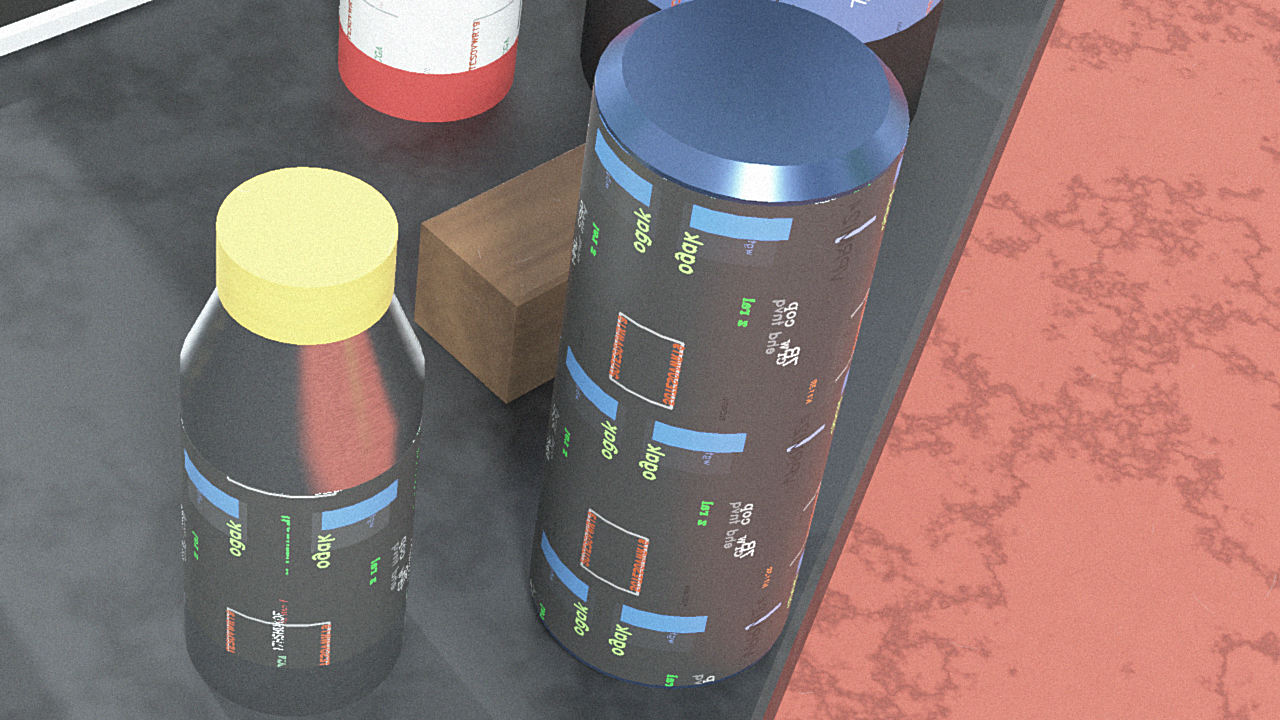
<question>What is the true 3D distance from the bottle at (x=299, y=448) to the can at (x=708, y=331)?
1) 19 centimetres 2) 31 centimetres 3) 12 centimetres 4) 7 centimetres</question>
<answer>4)</answer>
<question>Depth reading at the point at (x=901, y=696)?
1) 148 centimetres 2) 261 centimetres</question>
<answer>1)</answer>
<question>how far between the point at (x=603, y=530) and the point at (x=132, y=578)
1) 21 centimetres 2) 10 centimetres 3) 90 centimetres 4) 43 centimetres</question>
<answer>2)</answer>
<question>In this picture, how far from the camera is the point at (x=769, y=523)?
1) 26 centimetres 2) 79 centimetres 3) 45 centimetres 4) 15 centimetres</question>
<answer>3)</answer>
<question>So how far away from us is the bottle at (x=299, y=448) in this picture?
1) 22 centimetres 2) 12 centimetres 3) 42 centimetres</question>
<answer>3)</answer>
